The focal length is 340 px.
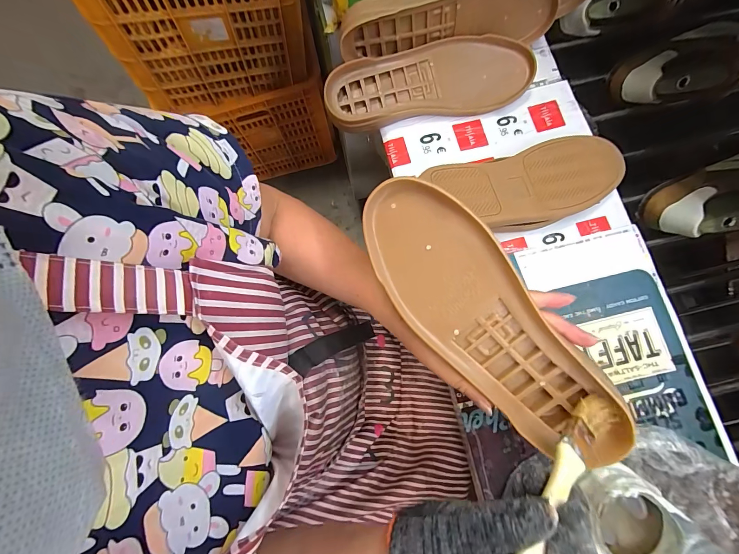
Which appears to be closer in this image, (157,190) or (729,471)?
(157,190)

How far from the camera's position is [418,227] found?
26.8 cm

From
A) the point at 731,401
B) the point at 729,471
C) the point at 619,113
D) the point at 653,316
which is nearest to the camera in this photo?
the point at 729,471

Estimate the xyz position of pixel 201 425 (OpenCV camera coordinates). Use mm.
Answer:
(-114, 100, 228)

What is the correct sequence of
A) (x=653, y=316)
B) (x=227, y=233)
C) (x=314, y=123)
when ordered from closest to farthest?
(x=227, y=233) → (x=653, y=316) → (x=314, y=123)

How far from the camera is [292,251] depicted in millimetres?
352

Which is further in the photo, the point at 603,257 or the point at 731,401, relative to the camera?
the point at 731,401

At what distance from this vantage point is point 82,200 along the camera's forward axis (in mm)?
172

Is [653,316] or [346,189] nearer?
[653,316]

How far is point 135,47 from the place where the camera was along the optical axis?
719mm

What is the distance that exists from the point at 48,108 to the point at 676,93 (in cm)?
66.3

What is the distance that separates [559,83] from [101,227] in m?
0.536

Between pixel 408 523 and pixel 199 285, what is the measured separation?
0.217m

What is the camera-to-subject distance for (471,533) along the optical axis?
0.669 feet

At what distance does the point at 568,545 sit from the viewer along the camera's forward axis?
18.7 cm

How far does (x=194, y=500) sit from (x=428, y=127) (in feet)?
1.469

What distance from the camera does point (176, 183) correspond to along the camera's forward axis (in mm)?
233

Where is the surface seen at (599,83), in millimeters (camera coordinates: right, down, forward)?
(343, -288, 503)

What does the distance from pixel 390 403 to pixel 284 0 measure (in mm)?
826

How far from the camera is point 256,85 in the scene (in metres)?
0.908

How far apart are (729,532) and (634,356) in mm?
172

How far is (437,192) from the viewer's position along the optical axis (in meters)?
0.251

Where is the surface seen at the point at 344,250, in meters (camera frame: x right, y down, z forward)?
(-0.025, -0.027, 0.345)
